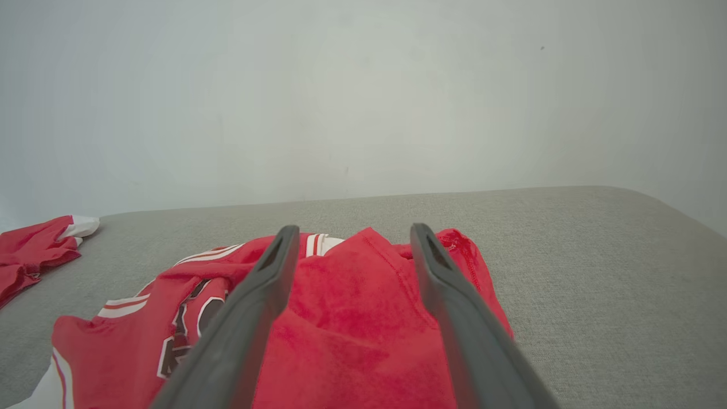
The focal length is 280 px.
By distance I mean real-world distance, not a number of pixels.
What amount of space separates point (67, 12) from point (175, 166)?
1.252ft

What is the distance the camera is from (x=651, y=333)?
19.2cm

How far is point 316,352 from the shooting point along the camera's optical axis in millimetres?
180

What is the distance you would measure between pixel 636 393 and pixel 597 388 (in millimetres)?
23

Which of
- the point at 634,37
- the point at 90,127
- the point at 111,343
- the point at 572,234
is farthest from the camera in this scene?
the point at 90,127

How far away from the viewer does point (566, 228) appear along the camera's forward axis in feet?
1.063

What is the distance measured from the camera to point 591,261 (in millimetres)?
268

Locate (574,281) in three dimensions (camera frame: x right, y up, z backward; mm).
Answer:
(190, -69, -245)

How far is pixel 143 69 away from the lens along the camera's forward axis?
0.619 m

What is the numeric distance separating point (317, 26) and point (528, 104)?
1.406ft

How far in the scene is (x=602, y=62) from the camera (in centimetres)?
51.0

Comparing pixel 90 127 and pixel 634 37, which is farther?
pixel 90 127

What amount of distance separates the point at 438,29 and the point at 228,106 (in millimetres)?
453

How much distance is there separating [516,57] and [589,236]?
376 mm

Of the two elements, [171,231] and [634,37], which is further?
[634,37]

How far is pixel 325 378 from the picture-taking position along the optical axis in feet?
0.547

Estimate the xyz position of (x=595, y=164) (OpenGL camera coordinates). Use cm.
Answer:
(48.0, 8.2, -57.6)

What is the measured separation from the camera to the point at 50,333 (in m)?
0.253

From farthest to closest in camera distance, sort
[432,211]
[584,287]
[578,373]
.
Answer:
[432,211], [584,287], [578,373]

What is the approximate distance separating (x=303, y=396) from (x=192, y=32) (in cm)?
69.6

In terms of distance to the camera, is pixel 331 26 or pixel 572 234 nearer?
pixel 572 234

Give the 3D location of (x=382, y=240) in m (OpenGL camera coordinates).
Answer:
(0.019, -0.036, -0.278)

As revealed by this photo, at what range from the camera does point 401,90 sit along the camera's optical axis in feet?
1.879
